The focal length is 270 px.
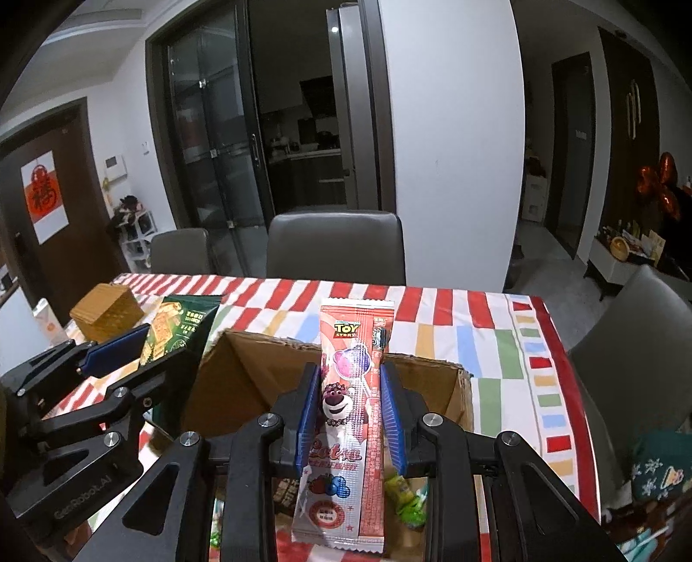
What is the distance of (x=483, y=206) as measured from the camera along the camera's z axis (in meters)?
1.08

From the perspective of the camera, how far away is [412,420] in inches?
3.07

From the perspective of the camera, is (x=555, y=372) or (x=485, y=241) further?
(x=485, y=241)

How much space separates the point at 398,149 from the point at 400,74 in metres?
0.36

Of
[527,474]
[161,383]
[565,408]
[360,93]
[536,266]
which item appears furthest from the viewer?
[536,266]

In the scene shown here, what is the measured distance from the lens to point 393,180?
1129 millimetres

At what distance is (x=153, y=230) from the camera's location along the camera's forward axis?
1696 mm

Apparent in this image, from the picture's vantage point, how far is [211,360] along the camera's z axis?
0.23m

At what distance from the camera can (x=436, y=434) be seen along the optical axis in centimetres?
6.9

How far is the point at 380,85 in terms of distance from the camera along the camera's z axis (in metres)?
0.87

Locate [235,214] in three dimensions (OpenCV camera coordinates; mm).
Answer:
(-769, -560, 1624)

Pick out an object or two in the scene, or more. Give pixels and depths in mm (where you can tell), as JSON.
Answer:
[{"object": "green candy", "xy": [405, 497]}, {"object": "green packet", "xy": [177, 329], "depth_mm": 128}]

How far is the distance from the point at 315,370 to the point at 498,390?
32.6cm

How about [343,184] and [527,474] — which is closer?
[527,474]

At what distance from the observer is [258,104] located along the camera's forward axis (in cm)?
114.3

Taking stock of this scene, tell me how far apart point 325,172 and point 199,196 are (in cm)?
190.0

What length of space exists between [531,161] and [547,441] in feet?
11.50

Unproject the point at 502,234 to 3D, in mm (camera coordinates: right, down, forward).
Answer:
(745, -310, 1124)
